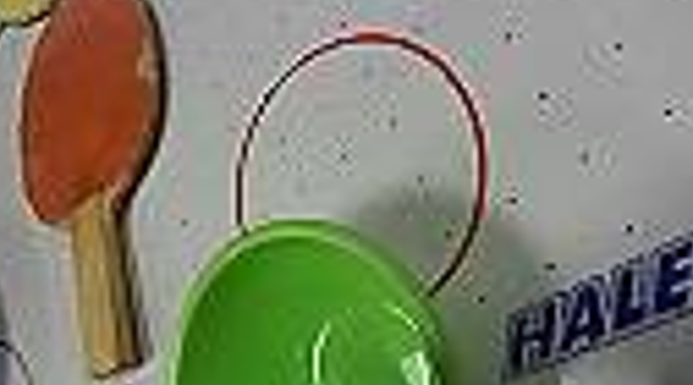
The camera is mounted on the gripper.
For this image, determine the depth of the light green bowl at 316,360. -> about 0.195 meters
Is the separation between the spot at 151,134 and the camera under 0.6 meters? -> yes
